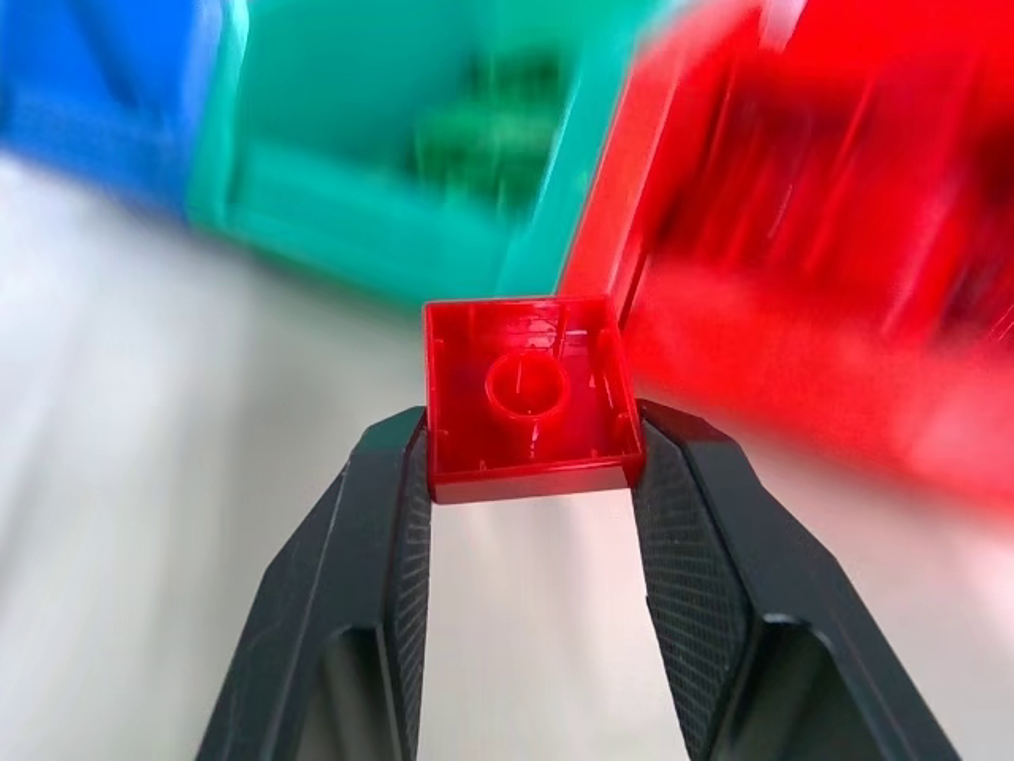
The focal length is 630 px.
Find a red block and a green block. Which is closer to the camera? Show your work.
Red block: pixel (533, 416), depth ≈ 8.9 cm
Green block: pixel (403, 149), depth ≈ 22.9 cm
Comparison: 8.9 < 22.9
Closer: red block
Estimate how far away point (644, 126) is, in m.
0.137
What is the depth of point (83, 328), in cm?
22.3
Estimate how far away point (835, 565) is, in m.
0.061
